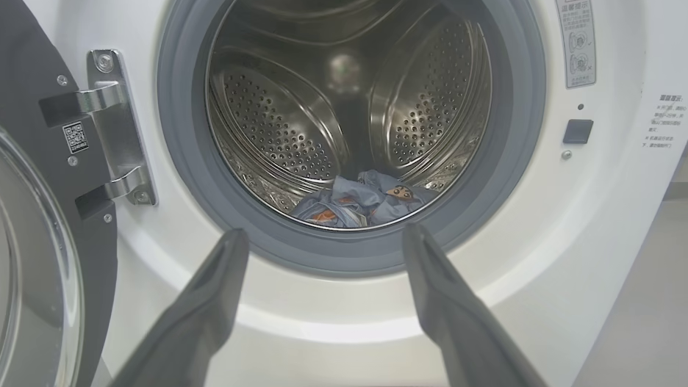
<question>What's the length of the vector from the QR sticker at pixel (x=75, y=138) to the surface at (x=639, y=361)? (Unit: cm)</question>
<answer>91 centimetres</answer>
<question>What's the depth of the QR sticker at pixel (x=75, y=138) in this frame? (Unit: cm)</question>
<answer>25 centimetres</answer>
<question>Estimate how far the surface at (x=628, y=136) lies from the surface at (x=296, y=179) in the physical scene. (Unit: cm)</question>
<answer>55 centimetres</answer>
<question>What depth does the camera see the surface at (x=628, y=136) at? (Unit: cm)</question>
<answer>31 centimetres</answer>
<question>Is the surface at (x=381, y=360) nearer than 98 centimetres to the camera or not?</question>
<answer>yes</answer>
